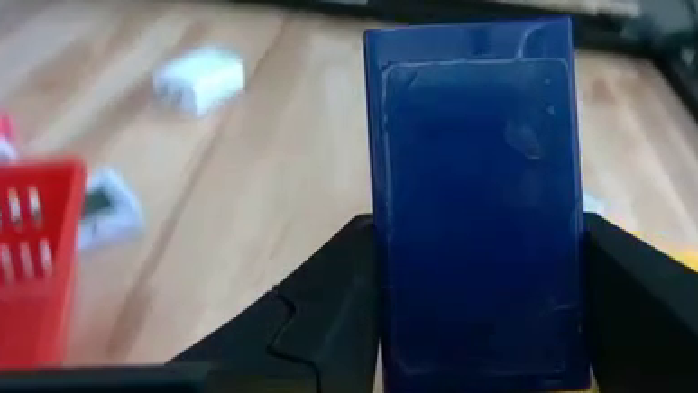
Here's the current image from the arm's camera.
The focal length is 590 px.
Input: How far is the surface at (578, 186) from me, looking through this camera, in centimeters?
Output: It's about 9.0cm away.
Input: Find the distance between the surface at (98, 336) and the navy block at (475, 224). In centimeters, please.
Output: Somewhere around 21.2cm.
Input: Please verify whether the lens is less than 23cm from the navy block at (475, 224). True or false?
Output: True.
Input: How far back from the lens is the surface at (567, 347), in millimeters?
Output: Depth: 92mm.
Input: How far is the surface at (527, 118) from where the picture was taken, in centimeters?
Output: 9.0cm from the camera.
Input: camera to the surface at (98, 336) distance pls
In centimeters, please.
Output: Around 26.0cm.
